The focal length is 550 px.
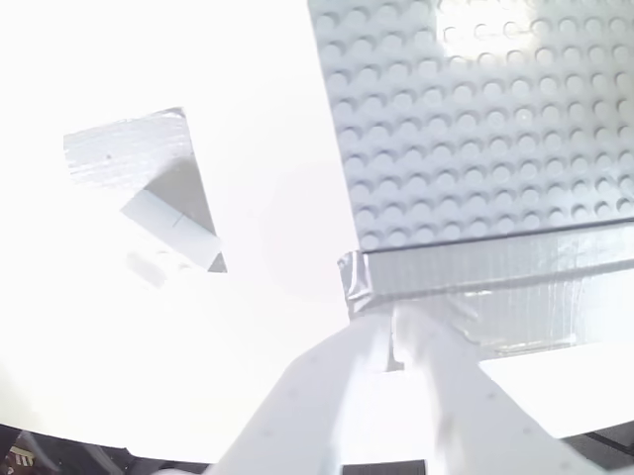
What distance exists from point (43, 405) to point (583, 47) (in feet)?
0.93

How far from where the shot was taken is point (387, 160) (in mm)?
150

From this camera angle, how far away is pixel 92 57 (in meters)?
0.15

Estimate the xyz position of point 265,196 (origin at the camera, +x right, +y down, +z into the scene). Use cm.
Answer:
(-2.4, -0.6, 16.1)

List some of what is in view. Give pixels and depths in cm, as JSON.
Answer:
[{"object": "grey baseplate", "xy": [476, 119], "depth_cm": 14.4}, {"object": "white Lego brick", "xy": [171, 230], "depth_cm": 15.8}]

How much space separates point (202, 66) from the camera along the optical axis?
146 mm

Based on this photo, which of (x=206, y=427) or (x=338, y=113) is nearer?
(x=338, y=113)

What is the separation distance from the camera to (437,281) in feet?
0.55

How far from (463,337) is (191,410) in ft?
0.38

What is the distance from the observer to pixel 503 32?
13.2 cm

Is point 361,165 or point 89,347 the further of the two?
point 89,347

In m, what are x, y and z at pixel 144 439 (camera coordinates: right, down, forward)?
(-0.097, 0.106, 0.219)

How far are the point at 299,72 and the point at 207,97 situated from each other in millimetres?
28

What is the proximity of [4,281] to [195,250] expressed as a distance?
0.11 metres

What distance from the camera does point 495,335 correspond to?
0.17 m

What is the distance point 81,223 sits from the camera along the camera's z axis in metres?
0.17

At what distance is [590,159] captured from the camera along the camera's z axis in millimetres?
143
